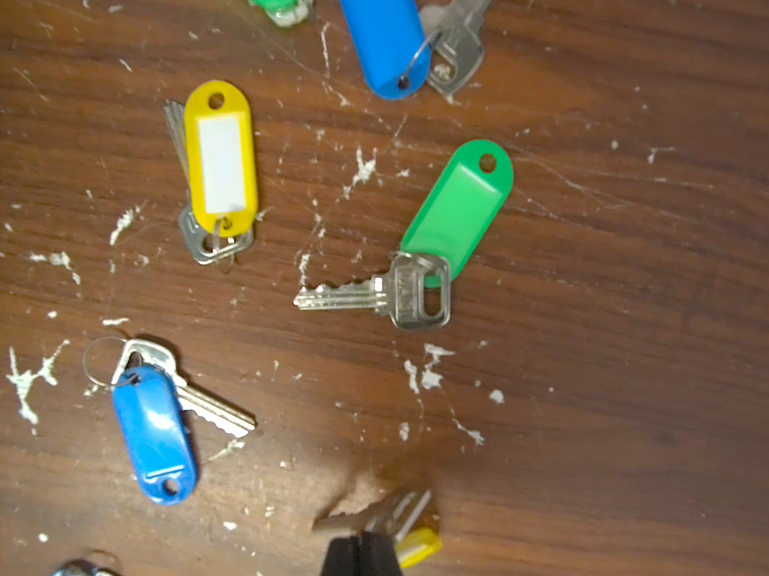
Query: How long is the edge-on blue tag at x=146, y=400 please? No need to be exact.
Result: The true length of the edge-on blue tag at x=146, y=400, not its pixel size, is 5 centimeters.
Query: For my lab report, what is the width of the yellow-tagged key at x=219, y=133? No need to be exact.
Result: The span of the yellow-tagged key at x=219, y=133 from edge to edge is 2 centimeters.
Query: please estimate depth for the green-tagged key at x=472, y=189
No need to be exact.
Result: The scene depth at the green-tagged key at x=472, y=189 is 14 centimeters.
